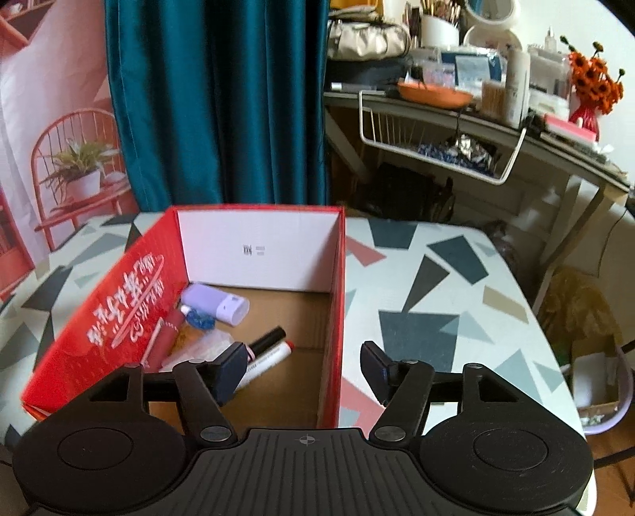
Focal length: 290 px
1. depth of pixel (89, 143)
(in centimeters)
76.6 cm.
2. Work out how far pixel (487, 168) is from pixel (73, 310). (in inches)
32.2 in.
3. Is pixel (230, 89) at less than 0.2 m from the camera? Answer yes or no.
No.
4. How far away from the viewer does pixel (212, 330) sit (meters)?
0.320 m.
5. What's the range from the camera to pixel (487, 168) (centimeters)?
50.4 cm.
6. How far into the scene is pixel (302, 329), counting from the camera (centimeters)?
35.4 cm.
